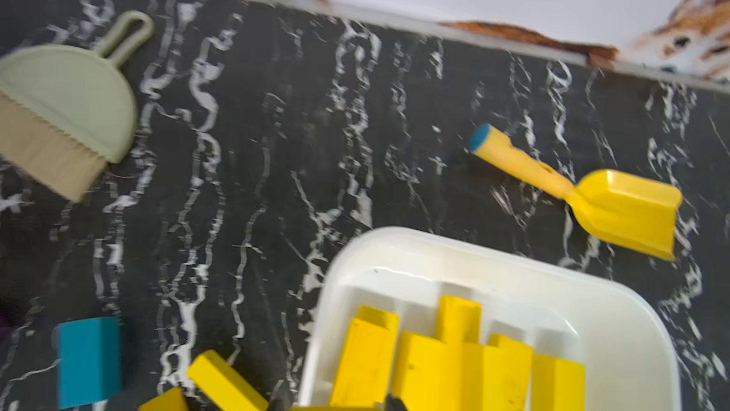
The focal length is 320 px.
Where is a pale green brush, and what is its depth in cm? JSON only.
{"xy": [51, 103], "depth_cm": 25.5}
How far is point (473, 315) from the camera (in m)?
0.250
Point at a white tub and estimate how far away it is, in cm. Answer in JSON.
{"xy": [634, 333], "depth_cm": 22.1}
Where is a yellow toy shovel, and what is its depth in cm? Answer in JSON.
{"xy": [609, 208], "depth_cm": 29.2}
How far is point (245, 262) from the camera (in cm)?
25.7
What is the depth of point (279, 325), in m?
0.250
